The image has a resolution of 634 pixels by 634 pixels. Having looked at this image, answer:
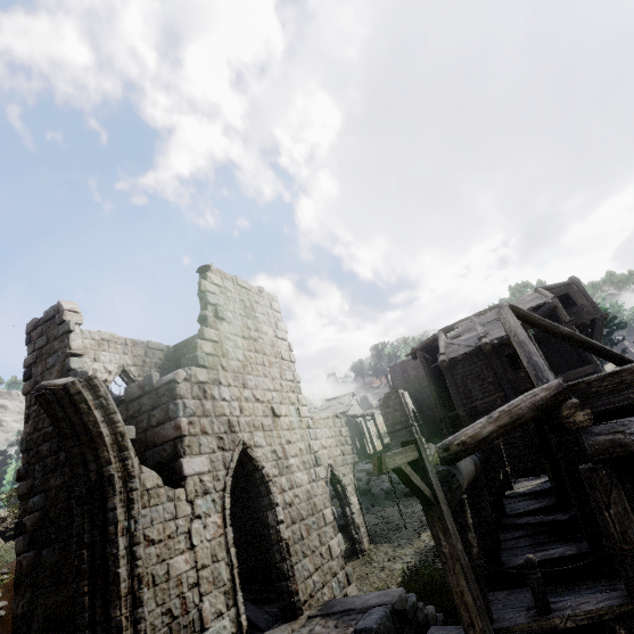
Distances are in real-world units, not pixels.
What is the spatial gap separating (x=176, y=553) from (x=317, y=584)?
15.7 ft

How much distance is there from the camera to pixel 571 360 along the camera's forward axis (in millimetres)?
22869

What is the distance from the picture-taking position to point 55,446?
9.88 m

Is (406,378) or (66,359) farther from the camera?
(406,378)

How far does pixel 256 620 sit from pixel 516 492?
10.4 meters

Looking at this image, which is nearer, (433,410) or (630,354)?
(433,410)

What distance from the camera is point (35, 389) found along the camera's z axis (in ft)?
20.6

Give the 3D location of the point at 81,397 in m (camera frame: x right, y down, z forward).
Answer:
(-4.06, 1.39, 6.37)

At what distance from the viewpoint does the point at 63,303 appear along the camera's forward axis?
450 inches

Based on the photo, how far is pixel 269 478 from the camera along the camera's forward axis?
9.89 meters

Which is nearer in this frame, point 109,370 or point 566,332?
point 566,332

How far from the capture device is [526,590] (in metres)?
7.01

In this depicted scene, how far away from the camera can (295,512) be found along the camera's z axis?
33.9 ft

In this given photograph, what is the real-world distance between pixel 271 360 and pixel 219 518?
545 centimetres

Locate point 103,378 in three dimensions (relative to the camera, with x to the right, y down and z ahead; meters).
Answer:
(-7.60, 2.18, 13.11)

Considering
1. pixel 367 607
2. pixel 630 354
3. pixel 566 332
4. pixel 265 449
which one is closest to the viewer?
pixel 367 607

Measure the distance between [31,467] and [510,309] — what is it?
15.5 meters

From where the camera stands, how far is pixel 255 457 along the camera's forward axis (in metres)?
9.77

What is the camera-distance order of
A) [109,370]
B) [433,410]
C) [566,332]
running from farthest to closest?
[433,410] > [109,370] > [566,332]

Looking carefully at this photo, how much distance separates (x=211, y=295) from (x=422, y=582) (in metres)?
11.1

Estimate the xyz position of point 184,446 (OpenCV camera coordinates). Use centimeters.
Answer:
(-283, 278, 796)

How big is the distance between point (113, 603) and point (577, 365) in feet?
84.4

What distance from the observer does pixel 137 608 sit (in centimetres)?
575
